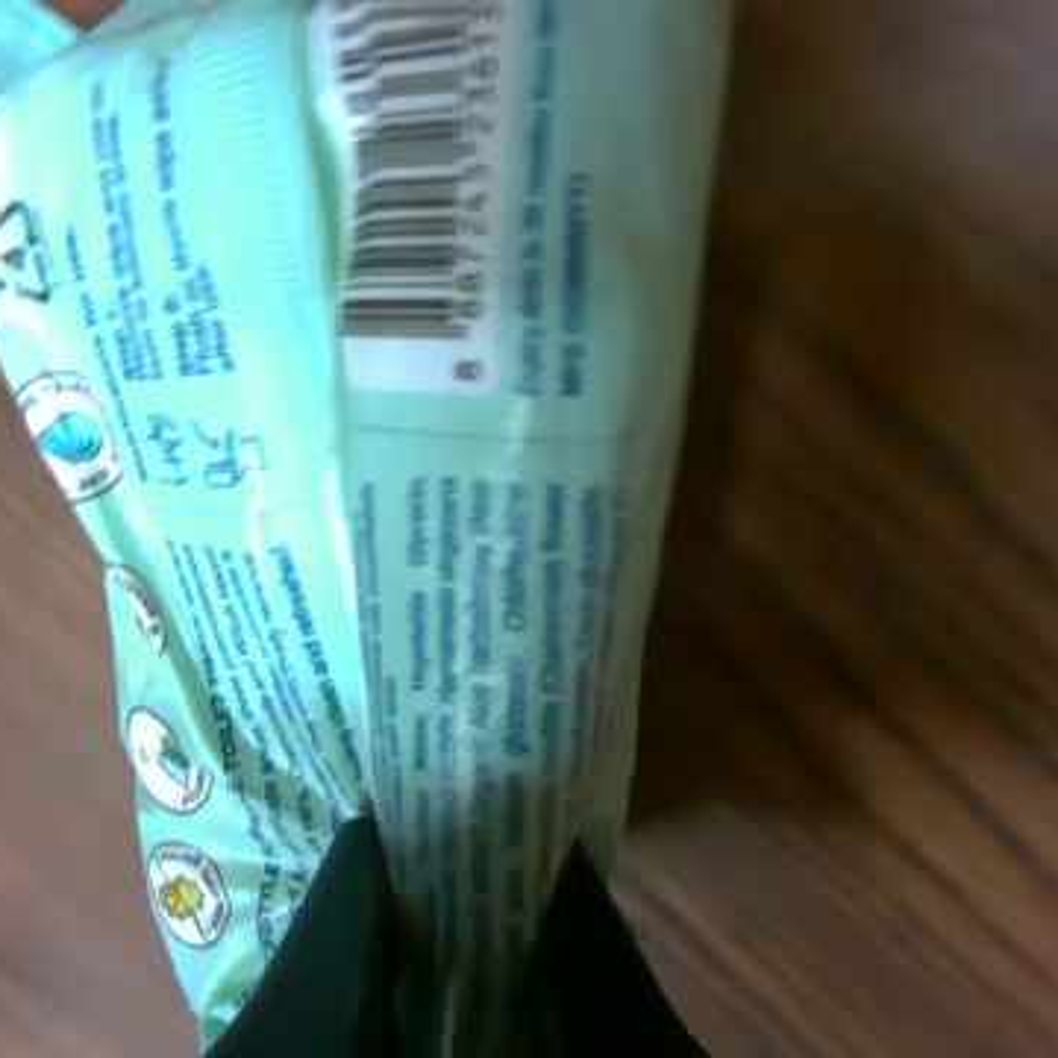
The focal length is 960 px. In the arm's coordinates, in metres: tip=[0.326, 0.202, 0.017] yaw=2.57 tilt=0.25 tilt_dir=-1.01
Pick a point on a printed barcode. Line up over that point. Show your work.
Printed barcode: pixel (415, 163)
Spot straight below the gripper: (537, 738)
Error right in the picture: about -0.003 m
Error up in the picture: about 0.066 m
Picture right, in the arm's axes = (cos(yaw), sin(yaw)) = (cos(2.57), sin(2.57)) = (-0.841, 0.541)
Picture up, in the arm's axes = (-sin(yaw), cos(yaw)) = (-0.541, -0.841)
Move = error right * picture right + error up * picture up = -0.003 * (-0.841, 0.541) + 0.066 * (-0.541, -0.841) = (-0.033, -0.057) m
New position = tip + move = (0.326, 0.202) + (-0.033, -0.057) = (0.293, 0.145) m
Length of the move = sqrt((-0.033)^2 + (-0.057)^2) = 0.066 m
Lined up to begin with (within 0.02 m)? 0.066 >= 0.02, so no
